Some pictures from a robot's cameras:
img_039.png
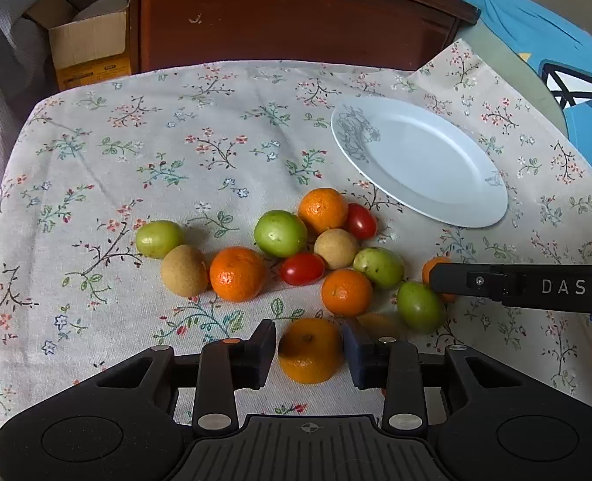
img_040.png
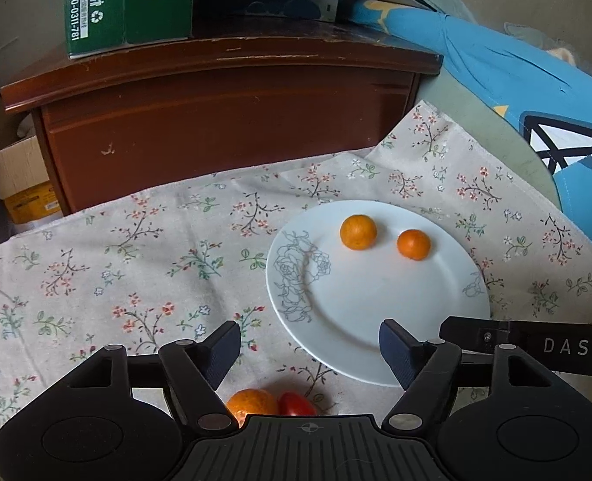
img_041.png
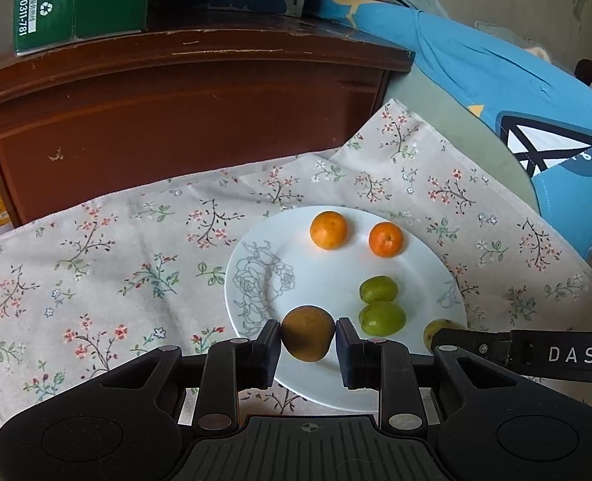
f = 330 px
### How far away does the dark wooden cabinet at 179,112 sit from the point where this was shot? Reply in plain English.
The distance from the camera to the dark wooden cabinet at 179,112 is 27.4 cm.

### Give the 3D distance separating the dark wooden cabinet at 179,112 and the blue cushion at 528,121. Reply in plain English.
The Euclidean distance from the dark wooden cabinet at 179,112 to the blue cushion at 528,121 measures 33.7 cm.

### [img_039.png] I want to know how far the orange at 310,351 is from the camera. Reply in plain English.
As far as I can tell, the orange at 310,351 is 14.3 cm from the camera.

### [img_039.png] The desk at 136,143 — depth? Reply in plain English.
In camera coordinates, the desk at 136,143 has a depth of 25.3 cm.

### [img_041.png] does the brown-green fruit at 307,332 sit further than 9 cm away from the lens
yep

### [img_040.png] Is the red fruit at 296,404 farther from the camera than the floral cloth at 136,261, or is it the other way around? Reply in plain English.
Of the red fruit at 296,404 and the floral cloth at 136,261, the one farther from the camera is the floral cloth.

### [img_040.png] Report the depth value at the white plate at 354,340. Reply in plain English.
The white plate at 354,340 has a depth from the camera of 23.4 cm.

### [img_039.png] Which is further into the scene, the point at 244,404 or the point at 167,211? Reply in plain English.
Between the point at 244,404 and the point at 167,211, the more distant from the lens is the point at 167,211.

